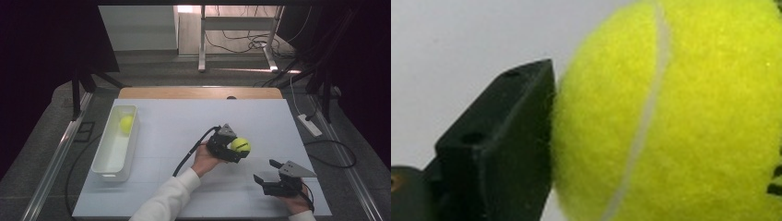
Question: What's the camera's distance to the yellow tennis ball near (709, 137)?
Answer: I'd estimate 6.2cm.

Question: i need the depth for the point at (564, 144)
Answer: Around 8.3cm.

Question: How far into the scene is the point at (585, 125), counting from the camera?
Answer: I'd say 7.5cm.

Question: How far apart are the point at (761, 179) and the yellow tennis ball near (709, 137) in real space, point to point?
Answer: Somewhere around 1.0cm.

